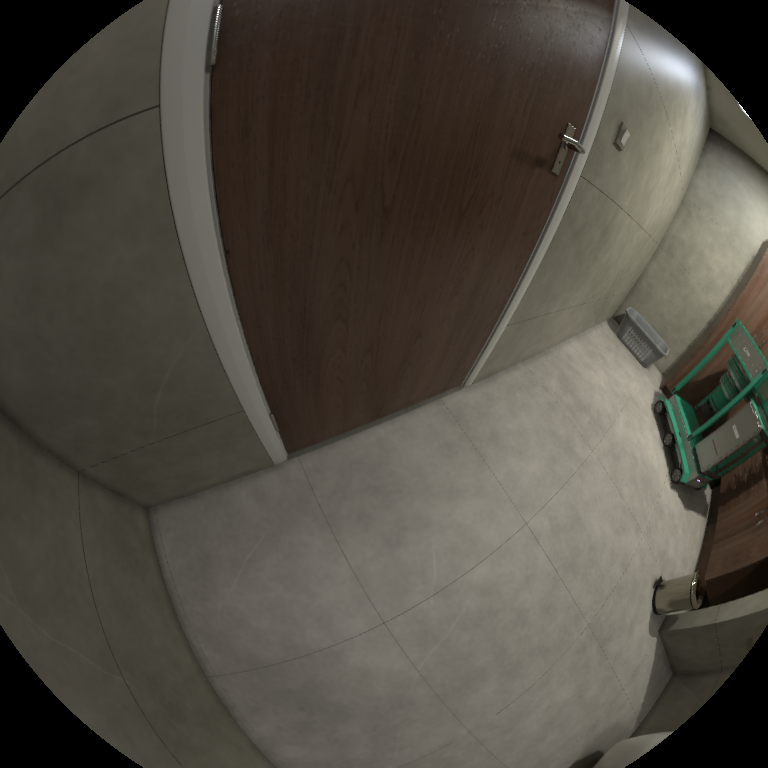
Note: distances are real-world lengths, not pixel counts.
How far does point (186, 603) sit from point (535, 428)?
1.54 m

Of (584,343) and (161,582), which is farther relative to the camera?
(584,343)

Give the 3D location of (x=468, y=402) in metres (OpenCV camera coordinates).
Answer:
(0.368, 0.081, 1.150)

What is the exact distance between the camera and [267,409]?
64.1cm

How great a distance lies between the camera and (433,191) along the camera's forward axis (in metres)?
0.40

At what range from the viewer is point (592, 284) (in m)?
1.09

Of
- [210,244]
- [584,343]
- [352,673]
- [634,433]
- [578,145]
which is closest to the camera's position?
[210,244]

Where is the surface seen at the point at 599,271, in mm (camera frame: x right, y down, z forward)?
(1113, -581, 1017)

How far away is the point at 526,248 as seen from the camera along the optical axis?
0.64m

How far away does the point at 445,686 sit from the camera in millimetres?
458

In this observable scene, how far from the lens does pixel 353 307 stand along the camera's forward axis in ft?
1.76

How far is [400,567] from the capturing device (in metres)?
0.72

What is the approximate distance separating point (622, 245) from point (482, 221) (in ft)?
3.98

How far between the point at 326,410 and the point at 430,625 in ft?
2.50

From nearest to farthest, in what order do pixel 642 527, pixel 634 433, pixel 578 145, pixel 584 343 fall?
pixel 578 145
pixel 642 527
pixel 634 433
pixel 584 343

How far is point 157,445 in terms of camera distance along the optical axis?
1.600ft

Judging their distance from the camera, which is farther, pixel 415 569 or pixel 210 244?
pixel 415 569

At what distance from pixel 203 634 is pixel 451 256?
128.1 centimetres

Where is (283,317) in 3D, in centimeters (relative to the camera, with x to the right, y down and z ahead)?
(-18.3, -12.1, 46.5)

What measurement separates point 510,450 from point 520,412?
22.2 centimetres

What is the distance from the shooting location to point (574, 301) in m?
1.13

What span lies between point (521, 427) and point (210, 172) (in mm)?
1302

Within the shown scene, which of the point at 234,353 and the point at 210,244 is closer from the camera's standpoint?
the point at 210,244
